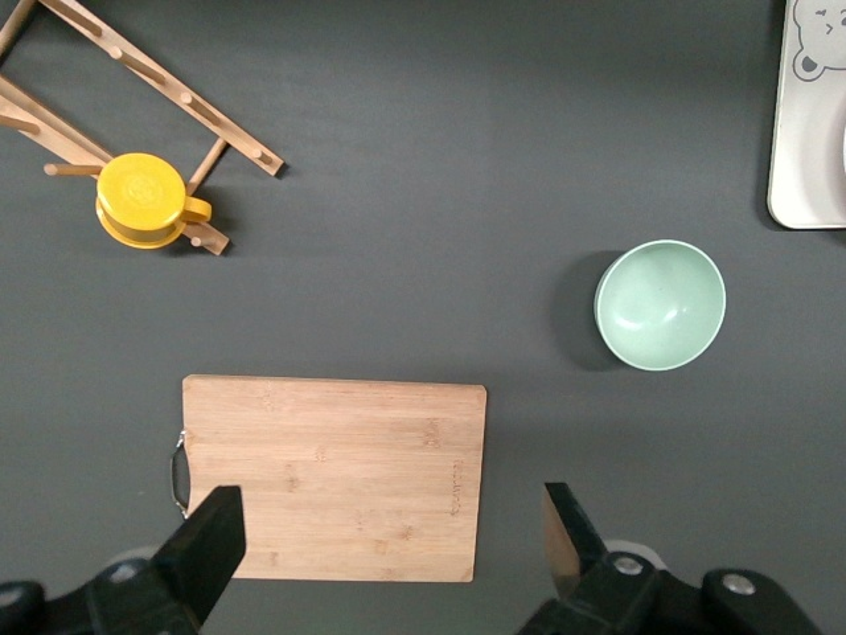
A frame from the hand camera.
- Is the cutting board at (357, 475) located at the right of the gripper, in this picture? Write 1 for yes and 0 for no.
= 0
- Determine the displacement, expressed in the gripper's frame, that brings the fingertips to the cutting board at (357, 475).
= left: 6.9 cm, down: 14.6 cm, forward: 40.2 cm
